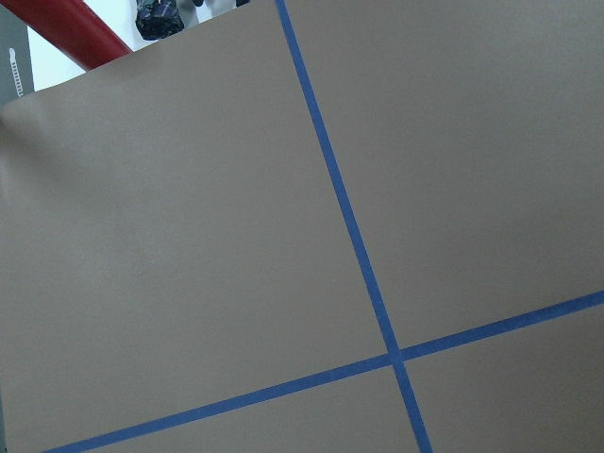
Distance from camera to point (30,215) minus distance to point (562,152): what is it, in centimeters? Tell me briefly.
Estimated 10.3 cm.
Depth-wise, point (430,439) or point (141,135): which comes first? Tell me briefly.
Going with point (430,439).
How much further away from here is point (142,122) than point (394,361), in centimeters? Tell me briefly.
10.4 cm more distance.
Work out how far point (397,21) is from the camera's viewpoint. (Unit: centimeters) Tell me briefly.
44.2 cm.
